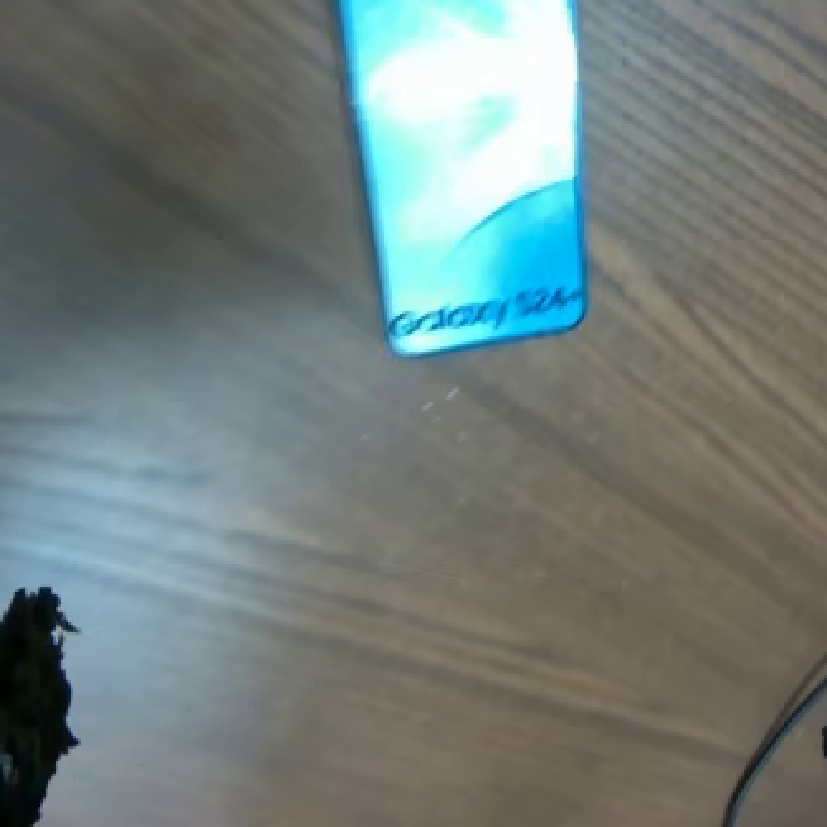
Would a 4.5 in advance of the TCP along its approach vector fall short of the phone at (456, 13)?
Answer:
Yes.
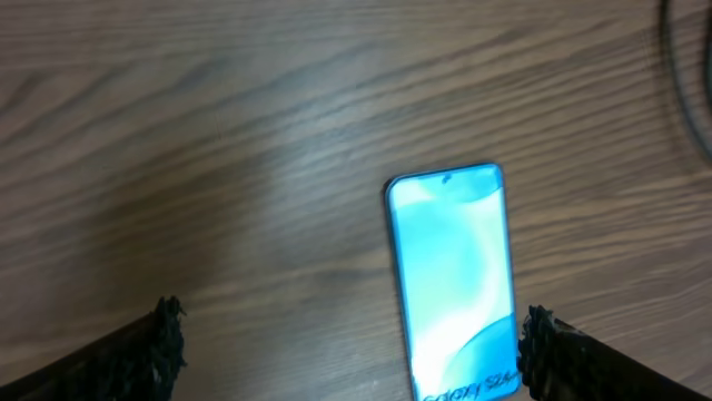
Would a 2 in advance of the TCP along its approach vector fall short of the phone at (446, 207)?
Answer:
Yes.
